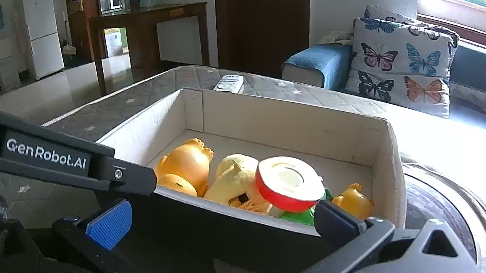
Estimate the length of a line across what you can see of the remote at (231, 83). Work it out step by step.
Physical size ≈ 5.2 cm
Edges: (218, 82), (243, 85)
Apparent size = √((243 - 218)² + (85 - 82)²) = 25 px
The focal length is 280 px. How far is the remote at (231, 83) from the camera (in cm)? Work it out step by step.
Distance from the camera = focal length · physical size / apparent size = 280 · 5.2 / 25 = 58.2 cm
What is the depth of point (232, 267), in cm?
21.9
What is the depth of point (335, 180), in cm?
30.3
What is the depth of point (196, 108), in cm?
39.5
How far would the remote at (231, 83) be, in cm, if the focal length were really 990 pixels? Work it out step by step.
Distance from the camera = focal length · physical size / apparent size = 990 · 5.2 / 25 = 205.9 cm
